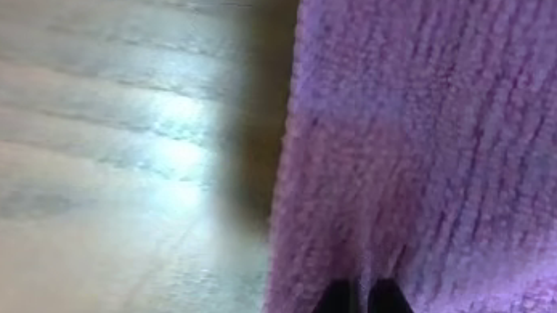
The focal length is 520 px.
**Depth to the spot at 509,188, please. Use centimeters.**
Approx. 9 cm.

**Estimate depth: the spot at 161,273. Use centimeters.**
Approx. 11 cm.

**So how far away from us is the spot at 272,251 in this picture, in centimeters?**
Approx. 10 cm.

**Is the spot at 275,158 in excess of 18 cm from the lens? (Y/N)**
N.

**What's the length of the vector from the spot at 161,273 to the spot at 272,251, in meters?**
Approx. 0.02 m.

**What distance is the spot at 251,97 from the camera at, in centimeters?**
Approx. 9 cm.

